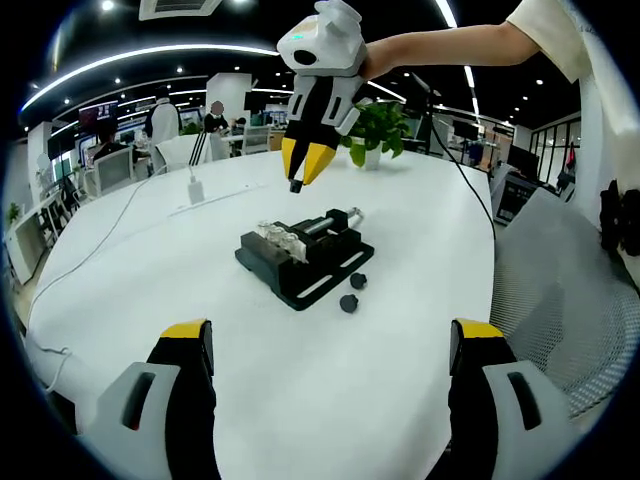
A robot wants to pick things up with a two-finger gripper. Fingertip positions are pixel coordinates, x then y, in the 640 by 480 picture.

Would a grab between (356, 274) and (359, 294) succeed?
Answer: Yes

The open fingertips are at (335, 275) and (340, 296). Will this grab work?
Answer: No

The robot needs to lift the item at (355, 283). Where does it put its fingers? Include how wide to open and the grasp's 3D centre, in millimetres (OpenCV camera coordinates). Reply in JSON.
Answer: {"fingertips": [[343, 283], [372, 282]], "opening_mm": 34, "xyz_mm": [36, 59, 238]}

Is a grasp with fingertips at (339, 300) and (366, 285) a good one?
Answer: No

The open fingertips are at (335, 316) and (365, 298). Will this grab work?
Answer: Yes

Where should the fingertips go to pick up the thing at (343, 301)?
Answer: [[328, 305], [368, 306]]

